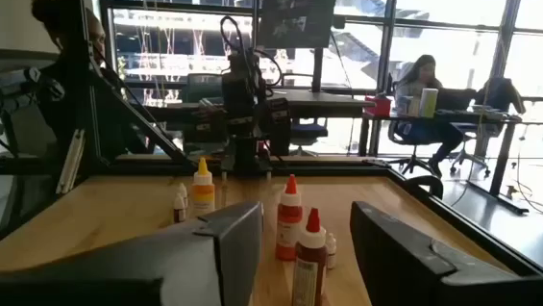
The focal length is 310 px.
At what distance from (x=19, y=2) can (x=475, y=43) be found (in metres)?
4.470

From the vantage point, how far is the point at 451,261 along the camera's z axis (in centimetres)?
6.2

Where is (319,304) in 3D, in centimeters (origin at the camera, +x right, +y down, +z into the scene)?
(5.3, 16.8, 33.9)

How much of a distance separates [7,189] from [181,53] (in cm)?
305.5

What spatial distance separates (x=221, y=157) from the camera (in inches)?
33.78

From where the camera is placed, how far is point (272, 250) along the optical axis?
18.12 inches

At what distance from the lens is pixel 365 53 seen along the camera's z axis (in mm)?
3515

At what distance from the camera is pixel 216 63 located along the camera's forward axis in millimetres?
3501

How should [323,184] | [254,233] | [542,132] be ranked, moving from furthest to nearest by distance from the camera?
[542,132], [323,184], [254,233]

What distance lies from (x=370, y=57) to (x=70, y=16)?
3359 mm

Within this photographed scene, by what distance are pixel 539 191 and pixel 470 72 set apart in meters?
1.505

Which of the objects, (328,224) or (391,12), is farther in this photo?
(391,12)

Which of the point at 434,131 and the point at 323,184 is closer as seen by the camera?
the point at 323,184

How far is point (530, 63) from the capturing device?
12.218 ft

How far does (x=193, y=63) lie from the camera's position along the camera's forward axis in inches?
137.94

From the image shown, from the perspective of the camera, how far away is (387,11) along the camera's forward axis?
3.426m

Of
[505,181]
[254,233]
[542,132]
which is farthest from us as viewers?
[542,132]

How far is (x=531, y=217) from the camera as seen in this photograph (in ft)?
8.189

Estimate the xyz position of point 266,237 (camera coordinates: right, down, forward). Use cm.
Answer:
(-0.7, 13.5, 49.6)

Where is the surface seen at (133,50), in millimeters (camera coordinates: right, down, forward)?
(-1512, -1119, 3459)

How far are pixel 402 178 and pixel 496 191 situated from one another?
286.7cm

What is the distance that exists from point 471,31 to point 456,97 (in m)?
1.514

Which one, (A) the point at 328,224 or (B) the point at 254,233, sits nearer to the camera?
(B) the point at 254,233
